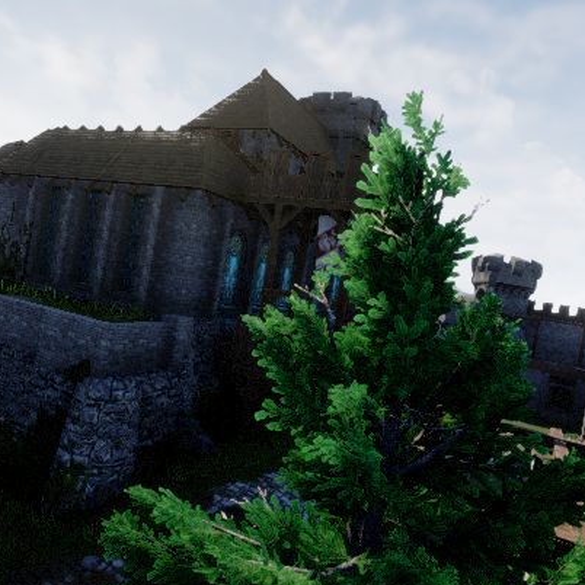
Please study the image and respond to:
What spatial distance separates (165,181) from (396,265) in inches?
792

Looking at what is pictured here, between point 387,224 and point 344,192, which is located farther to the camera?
point 344,192

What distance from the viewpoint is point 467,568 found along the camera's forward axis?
3474mm

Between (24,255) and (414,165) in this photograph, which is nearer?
(414,165)

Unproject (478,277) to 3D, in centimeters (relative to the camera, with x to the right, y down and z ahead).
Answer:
(2449, -209, 5995)

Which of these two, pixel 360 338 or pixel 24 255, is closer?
pixel 360 338

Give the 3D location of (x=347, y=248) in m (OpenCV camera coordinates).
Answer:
(0.50, -0.40, 4.13)

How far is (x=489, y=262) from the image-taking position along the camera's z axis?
56.1 metres

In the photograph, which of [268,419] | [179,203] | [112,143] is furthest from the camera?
[112,143]

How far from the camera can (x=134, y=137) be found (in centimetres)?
2508

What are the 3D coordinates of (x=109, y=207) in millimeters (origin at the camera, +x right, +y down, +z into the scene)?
(-8859, -4192, 23256)

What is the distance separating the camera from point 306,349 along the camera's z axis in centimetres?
381

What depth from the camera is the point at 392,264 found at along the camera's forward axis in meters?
3.37

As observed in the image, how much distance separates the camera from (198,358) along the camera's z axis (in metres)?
21.6

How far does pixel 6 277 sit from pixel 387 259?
28821 mm

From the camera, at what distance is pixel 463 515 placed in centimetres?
349

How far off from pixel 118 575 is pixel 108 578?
254 millimetres

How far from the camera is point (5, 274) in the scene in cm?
2742

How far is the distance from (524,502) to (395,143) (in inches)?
113

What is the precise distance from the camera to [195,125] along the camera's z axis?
107ft

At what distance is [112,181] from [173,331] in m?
8.54

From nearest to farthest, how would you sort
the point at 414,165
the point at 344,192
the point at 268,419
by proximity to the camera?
the point at 414,165 < the point at 344,192 < the point at 268,419

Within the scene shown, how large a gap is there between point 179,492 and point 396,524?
14055mm
